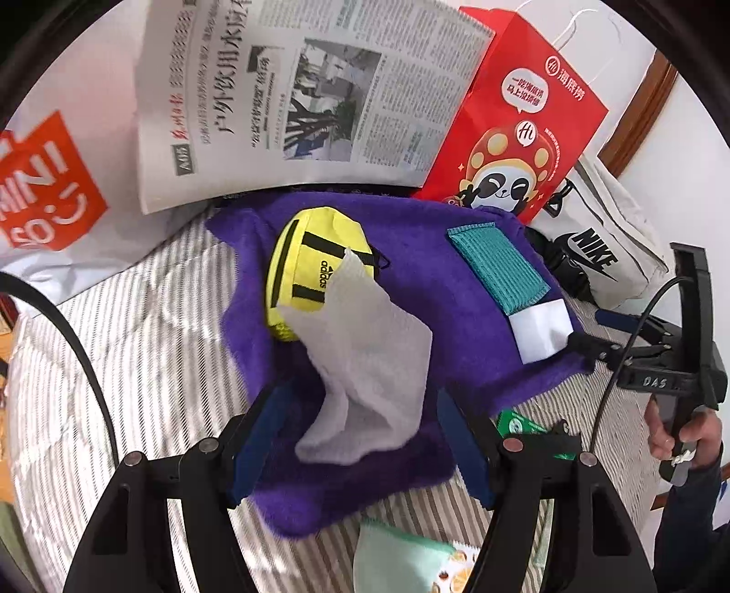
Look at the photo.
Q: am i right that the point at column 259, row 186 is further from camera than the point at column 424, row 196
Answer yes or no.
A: No.
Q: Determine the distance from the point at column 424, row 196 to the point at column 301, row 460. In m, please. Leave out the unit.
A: 0.282
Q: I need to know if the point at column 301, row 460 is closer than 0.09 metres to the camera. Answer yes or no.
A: No.
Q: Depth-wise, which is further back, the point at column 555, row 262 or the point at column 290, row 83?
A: point at column 555, row 262
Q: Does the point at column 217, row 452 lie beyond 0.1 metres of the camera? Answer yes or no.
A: No.
